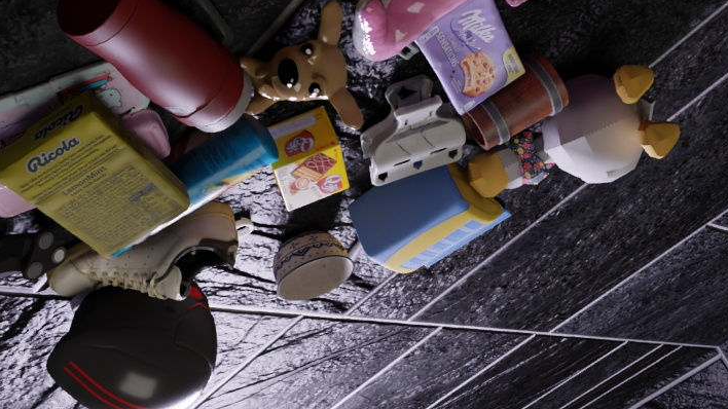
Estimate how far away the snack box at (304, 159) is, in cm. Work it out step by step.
Edges: (291, 118), (322, 199)
True span across the line of sight ≈ 10.4 cm
Span in the image = √((322 − 291)² + (199 − 118)²) = 87 px
Focal length ≈ 940 px
Distance = focal length × true span ÷ span in the image = 940 × 10.4 ÷ 87 = 112.4 cm
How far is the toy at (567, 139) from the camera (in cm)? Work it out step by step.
Edges: (472, 187), (651, 103)
True span across the line of sight ≈ 25.9 cm
Span in the image = √((651 − 472)² + (187 − 103)²) = 198 px
Distance = focal length × true span ÷ span in the image = 940 × 25.9 ÷ 198 = 123.0 cm
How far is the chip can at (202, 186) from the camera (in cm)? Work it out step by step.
Edges: (135, 243), (279, 156)
True span across the line of sight ≈ 18.8 cm
Span in the image = √((279 − 135)² + (243 − 156)²) = 168 px
Distance = focal length × true span ÷ span in the image = 940 × 18.8 ÷ 168 = 105.2 cm
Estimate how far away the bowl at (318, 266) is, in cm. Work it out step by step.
Edges: (272, 266), (353, 266)
True span across the line of sight ≈ 11.4 cm
Span in the image = 353 − 272 = 81 px
Distance = focal length × true span ÷ span in the image = 940 × 11.4 ÷ 81 = 132.3 cm
